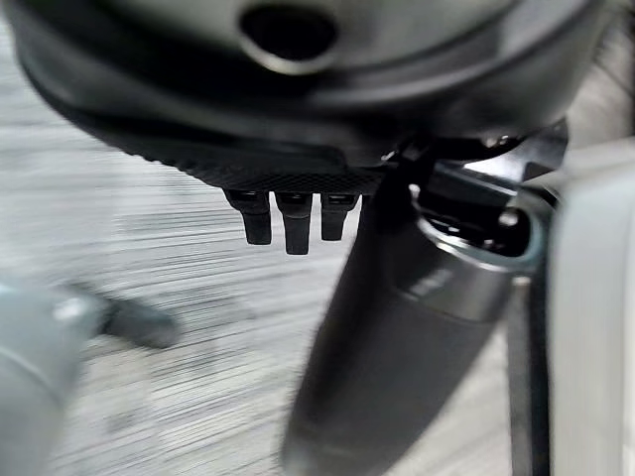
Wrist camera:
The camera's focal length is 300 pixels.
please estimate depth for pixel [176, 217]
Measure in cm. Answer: Approximately 51.0 cm
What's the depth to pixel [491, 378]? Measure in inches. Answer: Approximately 32.0 in
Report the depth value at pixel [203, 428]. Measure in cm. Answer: Approximately 55.2 cm
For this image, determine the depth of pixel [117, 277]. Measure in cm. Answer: Approximately 48.8 cm
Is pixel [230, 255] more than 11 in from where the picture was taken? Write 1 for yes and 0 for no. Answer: 1
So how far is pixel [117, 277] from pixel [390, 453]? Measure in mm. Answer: Approximately 543 mm
